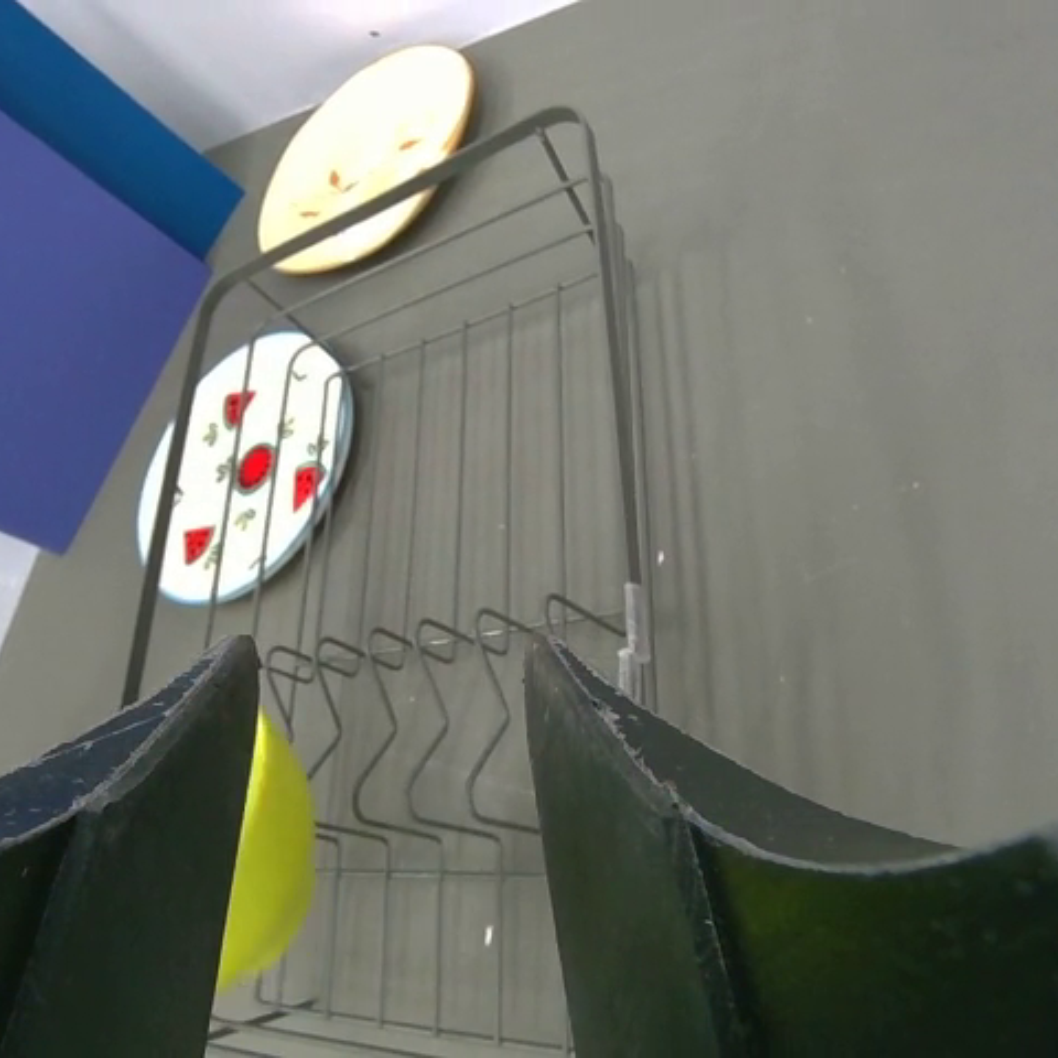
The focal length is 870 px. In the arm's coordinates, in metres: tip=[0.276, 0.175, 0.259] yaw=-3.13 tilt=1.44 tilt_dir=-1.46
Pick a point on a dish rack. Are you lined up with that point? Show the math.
Dish rack: pixel (483, 523)
Spot straight below the gripper: (791, 862)
Offset right in the image ≈ -0.120 m
Offset up in the image ≈ 0.187 m
Image right, in the arm's axes = (cos(yaw), sin(yaw)) = (cos(-3.13), sin(-3.13)) = (-1.000, -0.012)
Image up, in the arm's axes = (-sin(yaw), cos(yaw)) = (0.012, -1.000)
Move = offset right × image right + offset up × image up = -0.120 × (-1.000, -0.012) + 0.187 × (0.012, -1.000) = (0.122, -0.186) m
New position = tip + move = (0.276, 0.175) + (0.122, -0.186) = (0.398, -0.011) m
Distance to move = √(0.122² + (-0.186)²) = 0.222 m
Lined up (within 0.02 m)? 0.222 ≥ 0.02, so no
